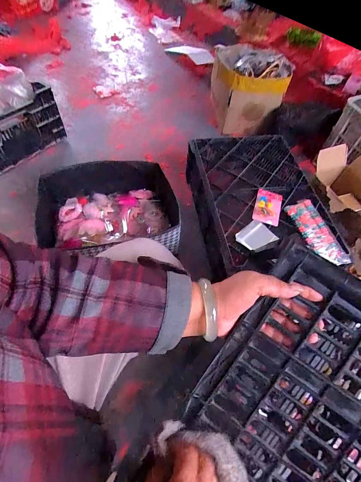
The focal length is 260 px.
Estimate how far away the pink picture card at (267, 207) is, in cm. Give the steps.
Endpoints: (272, 192), (264, 223)
True size: about 10.1 cm
Size in pixels = sqrt((272 - 264)^2 + (223 - 192)^2) = 32 px
Depth = focal length * true size / size in pixels = 260 * 10.1 / 32 = 82.1 cm
